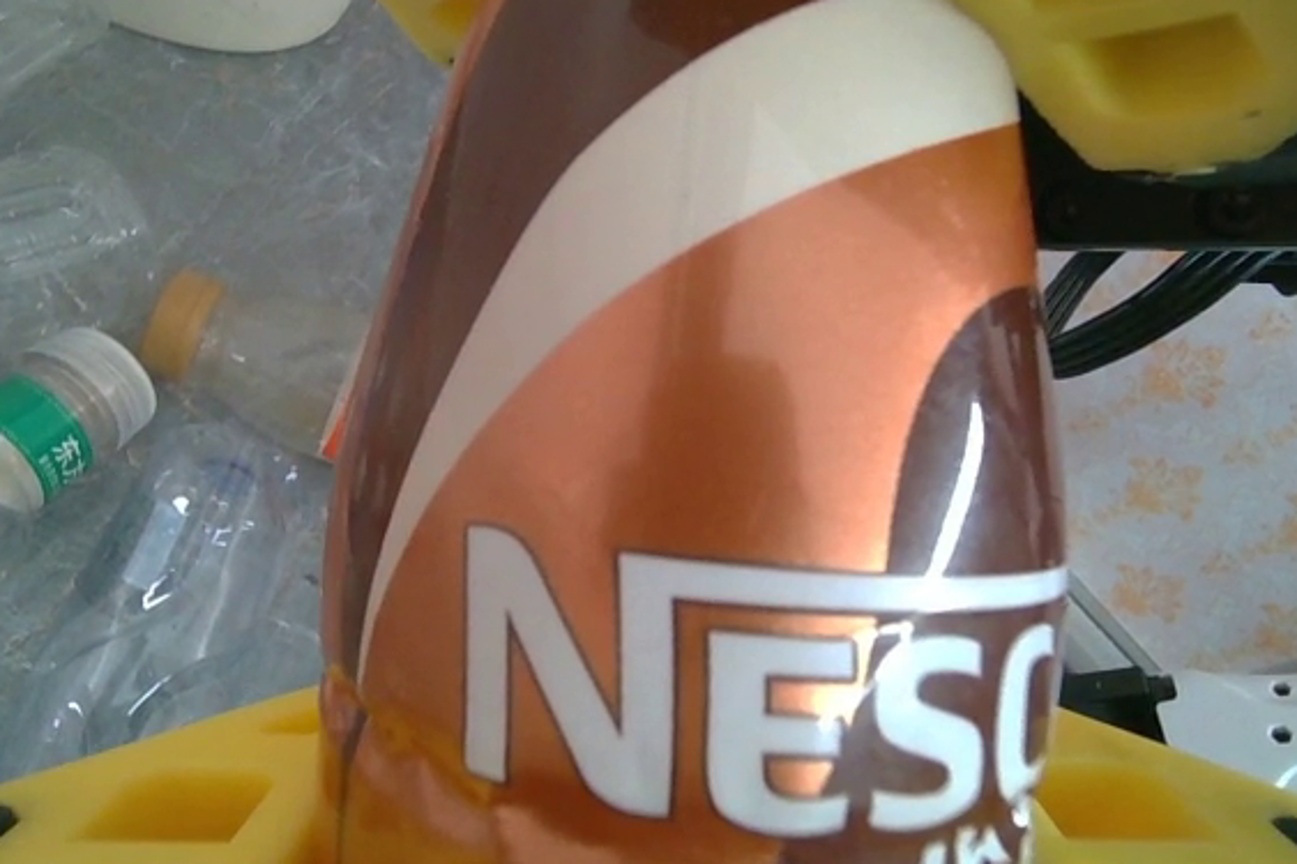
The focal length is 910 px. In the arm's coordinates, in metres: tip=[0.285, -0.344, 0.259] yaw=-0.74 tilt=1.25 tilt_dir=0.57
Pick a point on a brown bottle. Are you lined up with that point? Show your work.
Brown bottle: at (694, 595)
Spot straight below the gripper: (631, 713)
Offset right in the picture ~ -0.025 m, after correcting for the viewing angle (in raw pixels, the point is right of the landing spot)
Offset up in the picture ~ -0.011 m, after correcting for the viewing angle (in raw pixels, the point is above the landing spot)
Picture right, in the arm's axes = (cos(yaw), sin(yaw)) = (cos(-0.74), sin(-0.74)) = (0.738, -0.674)
Picture up, in the arm's axes = (-sin(yaw), cos(yaw)) = (0.674, 0.738)
Move = offset right * picture right + offset up * picture up = -0.025 * (0.738, -0.674) + (-0.011) * (0.674, 0.738) = (-0.026, 0.009) m
Goal = tip + move = (0.285, -0.344) + (-0.026, 0.009) = (0.259, -0.335) m
Length of the move = sqrt((-0.026)**2 + 0.009**2) = 0.028 m
Lined up (within 0.02 m)? 0.028 >= 0.02, so no
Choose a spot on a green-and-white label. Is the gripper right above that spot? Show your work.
Green-and-white label: at (19, 408)
Spot straight below the gripper: (631, 713)
Offset right in the picture ~ -0.079 m
Offset up in the picture ~ 0.126 m
Picture right, in the arm's axes = (cos(yaw), sin(yaw)) = (cos(-0.74), sin(-0.74)) = (0.738, -0.674)
Picture up, in the arm's axes = (-sin(yaw), cos(yaw)) = (0.674, 0.738)
Move = offset right * picture right + offset up * picture up = -0.079 * (0.738, -0.674) + 0.126 * (0.674, 0.738) = (0.027, 0.146) m
Goal = tip + move = (0.285, -0.344) + (0.027, 0.146) = (0.312, -0.198) m
Length of the move = sqrt(0.027**2 + 0.146**2) = 0.148 m
Lined up (within 0.02 m)? 0.148 >= 0.02, so no
